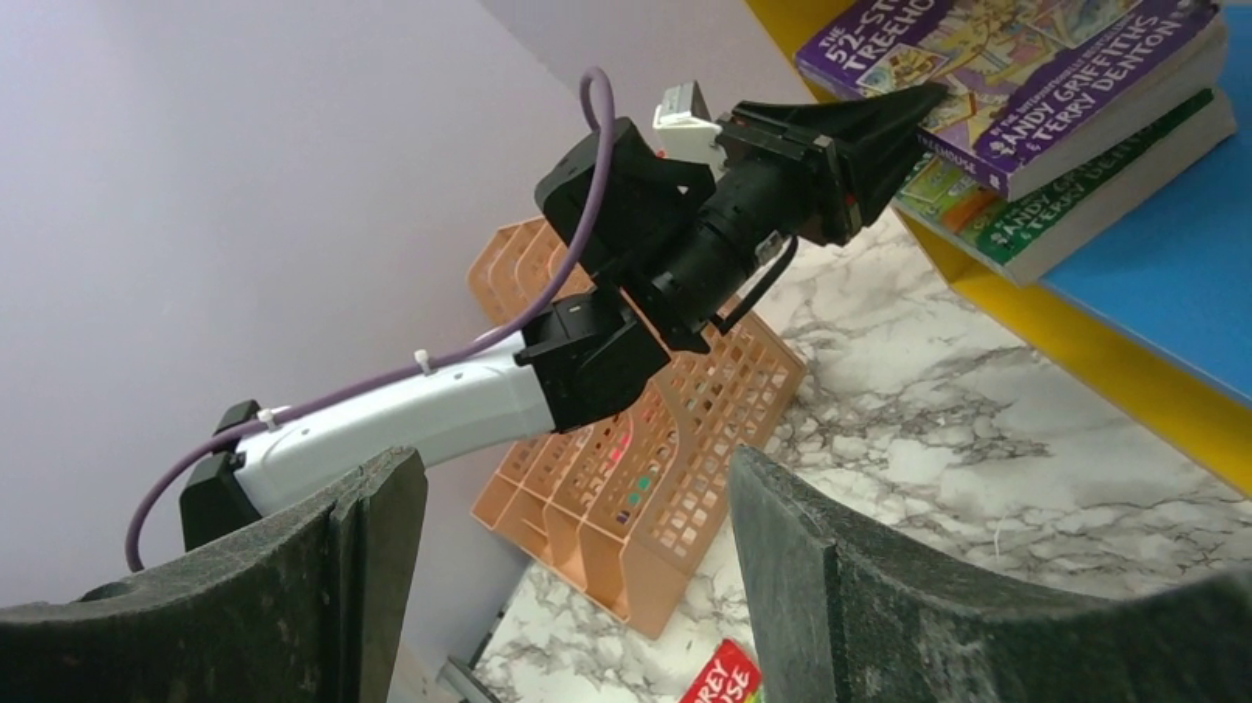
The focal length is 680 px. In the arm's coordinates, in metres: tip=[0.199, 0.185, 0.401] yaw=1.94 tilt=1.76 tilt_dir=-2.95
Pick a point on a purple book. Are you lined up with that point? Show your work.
Purple book: at (1035, 61)
Going straight down, the gripper lands: below the image
Gap right in the image ≈ 0.202 m
Gap up in the image ≈ 0.297 m
Image right, in the arm's axes = (cos(yaw), sin(yaw)) = (cos(1.94), sin(1.94)) = (-0.361, 0.933)
Image up, in the arm's axes = (-sin(yaw), cos(yaw)) = (-0.933, -0.361)
Move = gap right × image right + gap up × image up = 0.202 × (-0.361, 0.933) + 0.297 × (-0.933, -0.361) = (-0.350, 0.081) m
Target = tip + move = (0.199, 0.185) + (-0.350, 0.081) = (-0.151, 0.266) m
Length of the move = √((-0.350)² + 0.081²) = 0.359 m
Lined up (within 0.02 m)? 0.359 ≥ 0.02, so no
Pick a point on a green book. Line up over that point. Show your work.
Green book: at (1021, 236)
Going straight down, the gripper lands: below the image
Gap right in the image ≈ 0.144 m
Gap up in the image ≈ 0.255 m
Image right, in the arm's axes = (cos(yaw), sin(yaw)) = (cos(1.94), sin(1.94)) = (-0.361, 0.933)
Image up, in the arm's axes = (-sin(yaw), cos(yaw)) = (-0.933, -0.361)
Move = gap right × image right + gap up × image up = 0.144 × (-0.361, 0.933) + 0.255 × (-0.933, -0.361) = (-0.290, 0.042) m
Target = tip + move = (0.199, 0.185) + (-0.290, 0.042) = (-0.091, 0.227) m
Length of the move = √((-0.290)² + 0.042²) = 0.293 m
Lined up before moving (within 0.02 m)? 0.293 ≥ 0.02, so no
